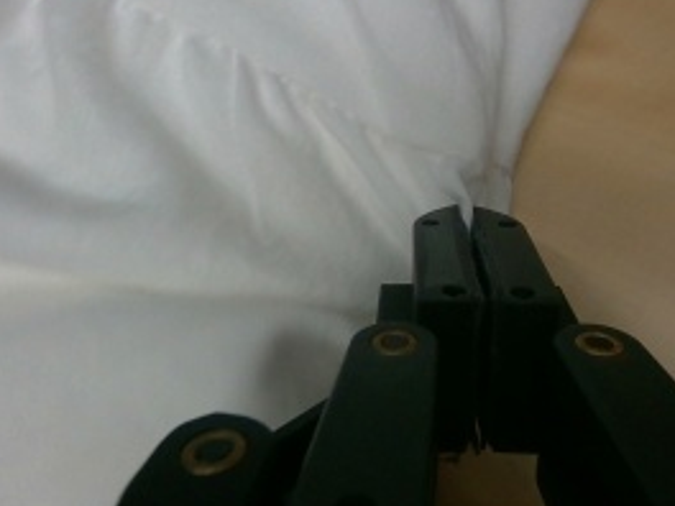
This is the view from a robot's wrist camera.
Input: What is the distance between point (341, 6) and point (502, 116), measured point to point?
1. 3 centimetres
2. 2 centimetres
3. 5 centimetres
Output: 3
Input: If I'm looking through this camera, how far away is point (6, 134)?
1. 24 centimetres
2. 17 centimetres
Output: 2
Input: Can you tell if point (11, 141) is more than 30 centimetres away from the camera?
1. No
2. Yes
Output: 1
